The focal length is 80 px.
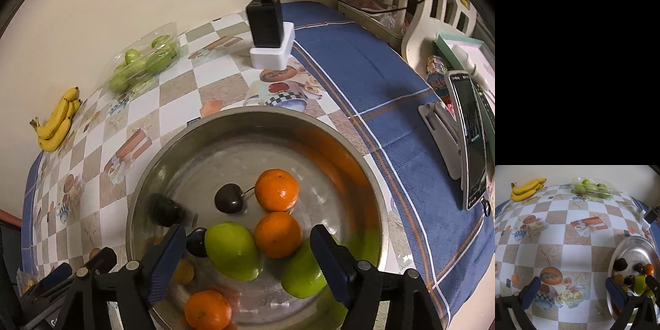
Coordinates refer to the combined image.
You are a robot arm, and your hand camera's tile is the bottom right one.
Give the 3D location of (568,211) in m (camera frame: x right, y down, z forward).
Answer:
(-0.028, -0.117, 0.231)

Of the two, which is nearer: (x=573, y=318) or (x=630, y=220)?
(x=573, y=318)

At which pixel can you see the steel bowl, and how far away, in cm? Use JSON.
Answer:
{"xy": [638, 246], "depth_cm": 17.9}

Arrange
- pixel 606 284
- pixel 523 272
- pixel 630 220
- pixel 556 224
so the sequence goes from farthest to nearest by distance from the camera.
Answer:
pixel 630 220 → pixel 556 224 → pixel 523 272 → pixel 606 284

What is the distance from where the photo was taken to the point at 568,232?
0.654 feet

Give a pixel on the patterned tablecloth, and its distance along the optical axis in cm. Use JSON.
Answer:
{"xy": [558, 218], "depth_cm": 21.8}

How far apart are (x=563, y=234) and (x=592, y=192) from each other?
22.5 centimetres

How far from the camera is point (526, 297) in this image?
57mm

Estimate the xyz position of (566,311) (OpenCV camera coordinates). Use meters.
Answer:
(-0.021, 0.135, 0.124)

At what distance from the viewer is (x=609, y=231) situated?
20.5 cm

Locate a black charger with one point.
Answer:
[650,215]

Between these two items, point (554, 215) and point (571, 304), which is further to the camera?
point (554, 215)

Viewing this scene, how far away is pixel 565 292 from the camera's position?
0.465 feet

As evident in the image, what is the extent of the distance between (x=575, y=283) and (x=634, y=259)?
0.172 metres

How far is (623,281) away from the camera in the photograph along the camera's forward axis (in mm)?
138

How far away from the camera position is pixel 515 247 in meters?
0.179

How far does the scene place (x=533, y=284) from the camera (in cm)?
7.8

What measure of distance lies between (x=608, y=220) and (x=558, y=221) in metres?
0.153

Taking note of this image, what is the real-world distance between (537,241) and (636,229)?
1.064 ft

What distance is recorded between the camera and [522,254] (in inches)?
6.74
